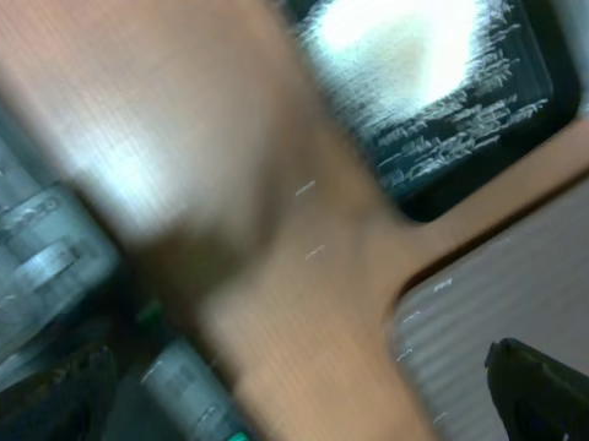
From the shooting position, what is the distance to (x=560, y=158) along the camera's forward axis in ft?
1.112

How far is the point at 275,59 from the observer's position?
0.279 metres

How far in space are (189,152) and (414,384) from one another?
10.84 inches

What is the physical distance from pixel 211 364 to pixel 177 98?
20.2cm

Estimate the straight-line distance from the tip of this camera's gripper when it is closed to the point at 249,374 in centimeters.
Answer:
24.8

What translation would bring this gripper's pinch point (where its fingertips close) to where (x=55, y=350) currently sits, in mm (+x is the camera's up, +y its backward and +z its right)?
(-44, -140, -142)

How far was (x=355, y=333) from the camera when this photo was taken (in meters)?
0.335

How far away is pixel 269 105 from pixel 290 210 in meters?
0.078

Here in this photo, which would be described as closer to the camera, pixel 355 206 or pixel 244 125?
pixel 244 125

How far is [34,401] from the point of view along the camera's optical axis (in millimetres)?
72

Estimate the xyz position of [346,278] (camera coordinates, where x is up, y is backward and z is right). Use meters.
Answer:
(-0.047, -0.323, 0.042)

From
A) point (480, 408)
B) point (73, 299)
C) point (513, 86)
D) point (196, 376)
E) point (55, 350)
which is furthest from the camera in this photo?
point (480, 408)

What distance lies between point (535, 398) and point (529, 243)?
31.4cm

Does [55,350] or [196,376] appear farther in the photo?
[196,376]

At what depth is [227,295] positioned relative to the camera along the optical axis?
30.7 cm

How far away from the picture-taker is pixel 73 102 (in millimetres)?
261

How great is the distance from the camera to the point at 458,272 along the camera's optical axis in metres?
0.339

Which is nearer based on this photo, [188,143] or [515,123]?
[188,143]

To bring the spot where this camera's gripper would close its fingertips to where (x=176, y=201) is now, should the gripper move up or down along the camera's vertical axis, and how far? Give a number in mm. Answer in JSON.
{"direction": "up", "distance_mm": 47}

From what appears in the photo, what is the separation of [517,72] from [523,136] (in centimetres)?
5.1

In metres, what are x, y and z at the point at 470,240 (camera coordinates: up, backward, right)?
(-0.017, -0.338, 0.150)

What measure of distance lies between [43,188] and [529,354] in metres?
0.269

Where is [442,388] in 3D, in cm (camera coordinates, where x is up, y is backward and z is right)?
(-15.4, -35.9, 13.5)

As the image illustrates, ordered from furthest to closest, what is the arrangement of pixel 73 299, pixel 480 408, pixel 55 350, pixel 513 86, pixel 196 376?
1. pixel 480 408
2. pixel 513 86
3. pixel 196 376
4. pixel 73 299
5. pixel 55 350

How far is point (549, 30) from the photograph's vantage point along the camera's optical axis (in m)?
0.305

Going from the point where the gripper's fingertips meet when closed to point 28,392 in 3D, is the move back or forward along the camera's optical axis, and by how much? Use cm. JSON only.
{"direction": "back", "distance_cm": 2.3}

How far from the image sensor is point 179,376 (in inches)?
11.29
